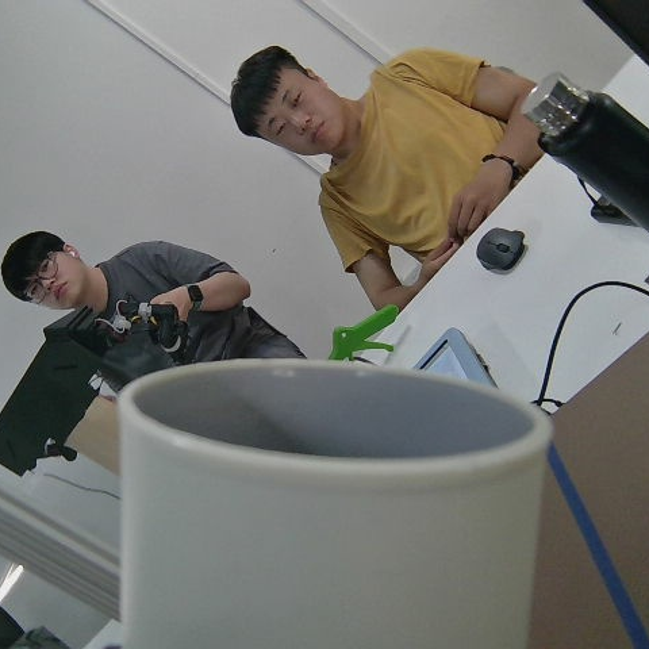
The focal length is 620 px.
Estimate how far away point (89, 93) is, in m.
2.320
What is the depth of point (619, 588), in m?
0.370
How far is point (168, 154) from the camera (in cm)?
238.5
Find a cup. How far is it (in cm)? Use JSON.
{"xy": [317, 503], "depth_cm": 8.7}
